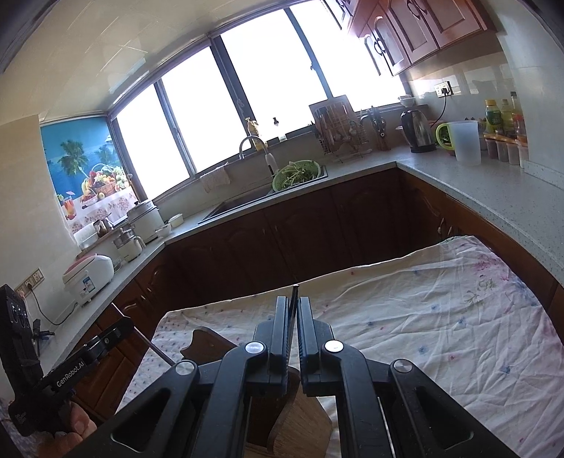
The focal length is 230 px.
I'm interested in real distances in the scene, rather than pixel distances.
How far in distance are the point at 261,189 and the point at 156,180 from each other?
1.230 meters

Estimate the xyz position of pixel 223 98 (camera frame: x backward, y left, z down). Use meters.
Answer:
(-1.636, 0.498, -1.110)

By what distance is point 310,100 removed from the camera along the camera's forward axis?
1544 mm

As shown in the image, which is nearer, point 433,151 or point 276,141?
point 433,151

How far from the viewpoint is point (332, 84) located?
147.5 centimetres

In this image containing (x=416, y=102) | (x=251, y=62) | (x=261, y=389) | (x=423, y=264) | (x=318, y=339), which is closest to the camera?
(x=261, y=389)

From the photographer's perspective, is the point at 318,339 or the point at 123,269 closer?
the point at 318,339

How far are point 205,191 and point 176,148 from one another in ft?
1.903

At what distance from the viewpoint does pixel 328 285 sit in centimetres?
40.8

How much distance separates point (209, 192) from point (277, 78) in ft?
3.540

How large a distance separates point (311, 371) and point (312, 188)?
1.056m

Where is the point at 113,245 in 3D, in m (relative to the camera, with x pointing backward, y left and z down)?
(-1.390, 1.303, 0.103)

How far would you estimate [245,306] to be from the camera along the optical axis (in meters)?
0.458

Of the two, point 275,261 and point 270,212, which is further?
point 275,261

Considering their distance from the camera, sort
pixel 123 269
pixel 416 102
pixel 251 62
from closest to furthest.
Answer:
pixel 123 269
pixel 416 102
pixel 251 62

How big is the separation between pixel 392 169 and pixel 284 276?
0.846 m

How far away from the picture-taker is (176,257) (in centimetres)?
137.5

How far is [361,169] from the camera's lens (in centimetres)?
102.6

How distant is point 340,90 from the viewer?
4.868 feet

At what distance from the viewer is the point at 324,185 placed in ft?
3.511

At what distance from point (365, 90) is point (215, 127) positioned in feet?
4.163

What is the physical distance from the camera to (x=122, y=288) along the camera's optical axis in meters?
0.932

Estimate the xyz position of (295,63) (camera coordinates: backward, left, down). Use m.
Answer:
(-1.447, -0.089, -1.327)
